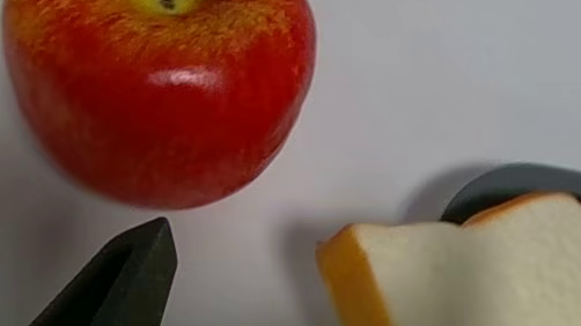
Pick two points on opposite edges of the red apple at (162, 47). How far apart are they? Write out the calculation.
Physical size: about 7.6 cm
Endpoints: (5, 47), (314, 47)
Apparent size = 314 - 5 = 309 px
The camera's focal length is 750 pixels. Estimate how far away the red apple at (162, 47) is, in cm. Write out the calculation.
Depth = focal length * physical size / apparent size = 750 * 7.6 / 309 = 18.4 cm
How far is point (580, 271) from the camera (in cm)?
23.5
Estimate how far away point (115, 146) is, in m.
0.184
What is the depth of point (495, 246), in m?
0.219
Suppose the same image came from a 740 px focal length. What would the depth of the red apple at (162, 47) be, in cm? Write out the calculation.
Depth = focal length * physical size / apparent size = 740 * 7.6 / 309 = 18.2 cm
